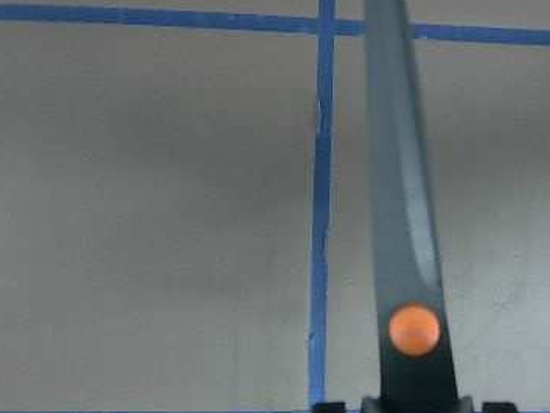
For this image, determine the depth of pixel (415, 183). I need it in centimeters. No need to be exact. Say it as you would aloud.
Answer:
Fifteen centimetres
For this image, determine the depth of pixel (395, 143). I need it in centimeters. No need to be exact. Say it as you would aloud.
Answer:
Fifteen centimetres
For this image, determine the depth of pixel (61, 275). I need it in centimeters. No need to be exact. Say it as you would aloud.
Answer:
Forty-five centimetres
For this image, determine the depth of pixel (372, 382). I need it in centimeters. No need to be exact. Say it as you would aloud.
Answer:
Forty-five centimetres
For this image, determine the depth of pixel (33, 183). I need it in centimeters. No need to be exact. Say it as you would aloud.
Answer:
Forty-five centimetres
For this image, determine the depth of pixel (378, 263). I need it in centimeters. No need to be exact. Say it as you would aloud.
Answer:
Sixteen centimetres
Tell me the distance from the viewpoint to pixel (522, 396). I need it in centimeters. No need to be exact. Say it as you would aloud.
Answer:
Forty-five centimetres
